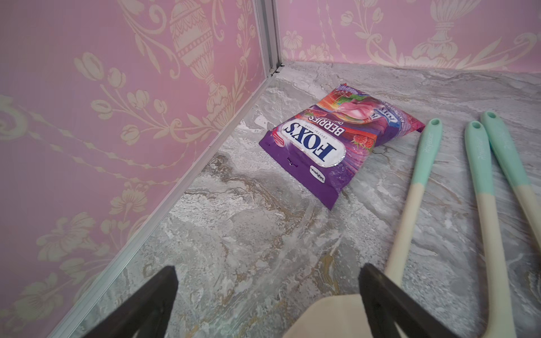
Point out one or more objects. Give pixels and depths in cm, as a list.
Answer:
- cream spatulas (488, 218): 17.0 cm

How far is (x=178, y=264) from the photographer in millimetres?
193

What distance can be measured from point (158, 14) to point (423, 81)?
40.3 centimetres

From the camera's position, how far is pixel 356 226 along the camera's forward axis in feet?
0.62

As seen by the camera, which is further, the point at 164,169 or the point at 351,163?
the point at 164,169

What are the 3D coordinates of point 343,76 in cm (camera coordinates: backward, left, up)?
(-35.8, -14.2, 15.9)

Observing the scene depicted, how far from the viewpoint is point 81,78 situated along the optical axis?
189 millimetres

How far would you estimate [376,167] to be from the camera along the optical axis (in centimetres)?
22.6

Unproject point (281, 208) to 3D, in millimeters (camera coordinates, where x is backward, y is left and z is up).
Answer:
(-214, -14, -44)

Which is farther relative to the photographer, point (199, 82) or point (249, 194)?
point (199, 82)

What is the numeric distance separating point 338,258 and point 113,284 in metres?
0.23

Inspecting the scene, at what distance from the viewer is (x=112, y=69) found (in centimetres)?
21.0

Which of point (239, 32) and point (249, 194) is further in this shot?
point (239, 32)

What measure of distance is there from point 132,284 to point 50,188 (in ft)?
0.40

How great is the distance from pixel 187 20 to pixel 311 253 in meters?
0.33

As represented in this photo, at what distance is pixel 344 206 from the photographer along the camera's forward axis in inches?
8.01

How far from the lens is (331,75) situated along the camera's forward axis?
0.37 m

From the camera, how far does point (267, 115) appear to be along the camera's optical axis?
32.2cm
